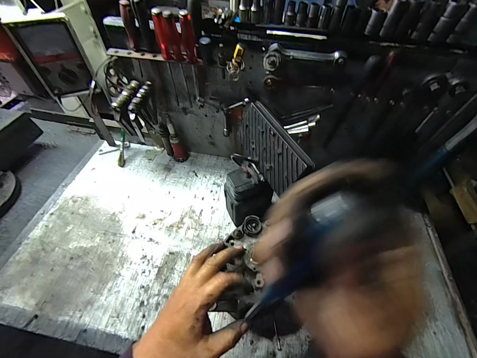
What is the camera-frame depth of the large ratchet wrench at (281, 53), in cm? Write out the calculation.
Edges: (263, 62), (346, 53)
Physical size parallel to the image plane ≈ 17.1 cm
Size in the image = √((346 − 263)² + (62 − 53)²) = 83 px
Focal length ≈ 220 px
Depth = focal length × physical size / size in the image = 220 × 17.1 / 83 = 45.3 cm
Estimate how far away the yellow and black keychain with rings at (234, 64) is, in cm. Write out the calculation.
Edges: (244, 48), (229, 79)
Physical size parallel to the image plane ≈ 7.1 cm
Size in the image = √((244 − 229)² + (79 − 48)²) = 34 px
Depth = focal length × physical size / size in the image = 220 × 7.1 / 34 = 45.9 cm
